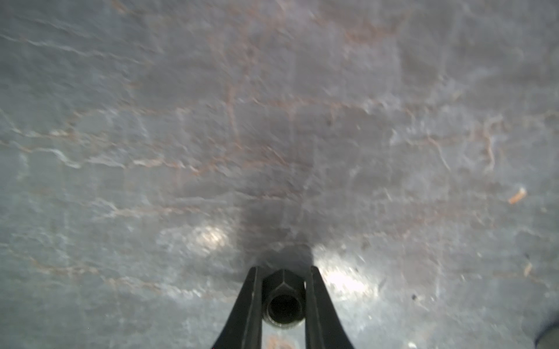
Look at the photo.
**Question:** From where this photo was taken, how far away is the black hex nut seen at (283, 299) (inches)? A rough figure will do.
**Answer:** The black hex nut seen at (283, 299) appears at a camera distance of 4 inches.

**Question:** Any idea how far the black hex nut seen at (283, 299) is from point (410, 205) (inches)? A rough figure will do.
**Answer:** The segment joining the black hex nut seen at (283, 299) and point (410, 205) has a length of 3 inches.

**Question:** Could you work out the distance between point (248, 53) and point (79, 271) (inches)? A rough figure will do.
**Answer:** The straight-line distance between point (248, 53) and point (79, 271) is 5 inches.

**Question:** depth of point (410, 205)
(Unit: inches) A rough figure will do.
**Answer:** The range from the camera to point (410, 205) is 4 inches.

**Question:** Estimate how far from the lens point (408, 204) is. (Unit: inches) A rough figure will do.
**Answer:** Looking through the camera, point (408, 204) is about 4 inches away.

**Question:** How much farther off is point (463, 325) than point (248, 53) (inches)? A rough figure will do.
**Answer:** The depth of point (463, 325) exceeds that of point (248, 53) by 1 inch.

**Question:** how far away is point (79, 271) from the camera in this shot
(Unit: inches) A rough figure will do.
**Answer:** Seen from the camera, point (79, 271) lies at a depth of 4 inches.

